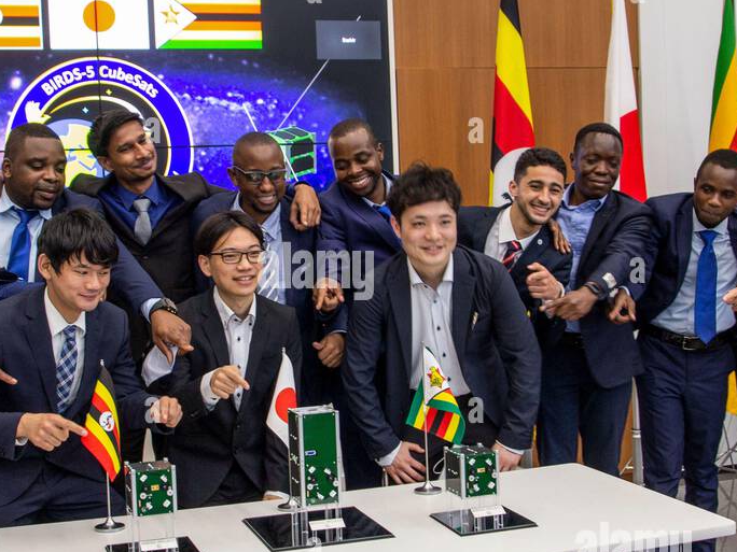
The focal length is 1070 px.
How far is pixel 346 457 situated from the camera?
374cm

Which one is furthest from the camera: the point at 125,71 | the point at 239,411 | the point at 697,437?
the point at 125,71

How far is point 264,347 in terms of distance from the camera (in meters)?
3.14

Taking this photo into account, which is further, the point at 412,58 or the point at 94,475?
the point at 412,58

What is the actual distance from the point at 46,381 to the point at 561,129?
3755 mm

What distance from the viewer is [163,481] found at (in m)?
2.51

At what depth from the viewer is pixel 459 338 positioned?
133 inches

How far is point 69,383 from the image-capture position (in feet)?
9.40

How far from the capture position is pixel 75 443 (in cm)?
286

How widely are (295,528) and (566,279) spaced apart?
1663 millimetres

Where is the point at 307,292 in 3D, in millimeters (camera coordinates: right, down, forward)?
(-214, 58, 3747)

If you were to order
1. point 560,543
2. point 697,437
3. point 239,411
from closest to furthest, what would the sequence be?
1. point 560,543
2. point 239,411
3. point 697,437

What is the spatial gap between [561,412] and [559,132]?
2.32 metres

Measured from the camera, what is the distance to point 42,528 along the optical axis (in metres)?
2.67

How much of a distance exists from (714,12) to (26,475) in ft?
16.1

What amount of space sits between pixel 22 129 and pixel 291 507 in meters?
1.52

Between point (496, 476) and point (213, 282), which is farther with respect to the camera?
point (213, 282)

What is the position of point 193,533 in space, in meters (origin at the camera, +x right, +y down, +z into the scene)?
(-0.44, 0.65, 2.64)

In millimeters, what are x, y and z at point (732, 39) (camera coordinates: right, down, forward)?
(1909, -1243, 5793)

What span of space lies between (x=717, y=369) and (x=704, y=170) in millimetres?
731

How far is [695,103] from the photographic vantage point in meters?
6.18

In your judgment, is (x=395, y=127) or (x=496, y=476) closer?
(x=496, y=476)

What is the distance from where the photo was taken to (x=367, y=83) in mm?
5440
